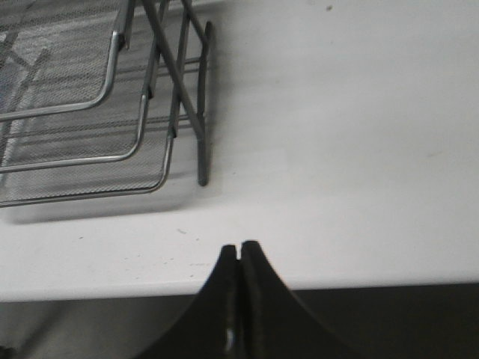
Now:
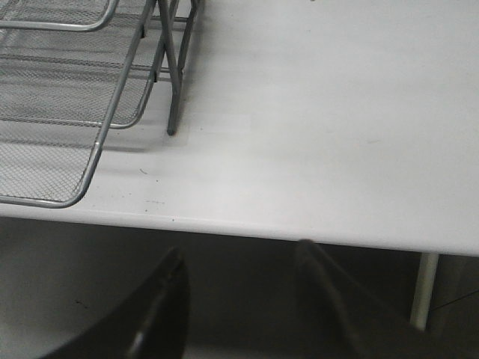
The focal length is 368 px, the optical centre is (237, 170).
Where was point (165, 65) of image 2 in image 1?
[183, 113]
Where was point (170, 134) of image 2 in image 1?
[202, 185]
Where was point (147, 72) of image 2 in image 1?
[167, 124]
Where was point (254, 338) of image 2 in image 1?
out of view
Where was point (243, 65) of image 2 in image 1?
[267, 94]
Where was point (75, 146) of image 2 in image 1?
[108, 216]
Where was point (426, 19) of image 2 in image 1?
[462, 1]
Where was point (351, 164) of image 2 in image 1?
[411, 185]
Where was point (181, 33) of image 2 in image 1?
[196, 73]
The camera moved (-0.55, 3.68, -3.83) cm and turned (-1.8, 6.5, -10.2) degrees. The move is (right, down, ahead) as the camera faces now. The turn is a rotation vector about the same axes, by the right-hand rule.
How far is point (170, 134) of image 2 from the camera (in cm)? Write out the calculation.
Match in image 1: (202, 185)
Lens distortion: small
With the camera's turn undone = (202, 185) rotated by (1.8, -6.5, 10.2) degrees = (158, 163)
Shift in y = 163 - 134 = 29 px
Pixels from centre = 163 - 170 = -7 px
Depth = (focal length * move down - pixels from centre * move ahead) / shift = (368 * 3.68 - (-7) * (-3.83)) / 29 = (1354.24 - 26.81) / 29 = 1327.43 / 29 = 45.8 cm
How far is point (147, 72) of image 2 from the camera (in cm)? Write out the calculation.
Match in image 1: (167, 124)
Lens distortion: small
With the camera's turn undone = (167, 124) rotated by (1.8, -6.5, 10.2) degrees = (133, 95)
Shift in y = 95 - 72 = 23 px
Pixels from centre = 95 - 170 = -75 px
Depth = (focal length * move down - pixels from centre * move ahead) / shift = (368 * 3.68 - (-75) * (-3.83)) / 23 = (1354.24 - 287.25) / 23 = 1066.99 / 23 = 46.4 cm
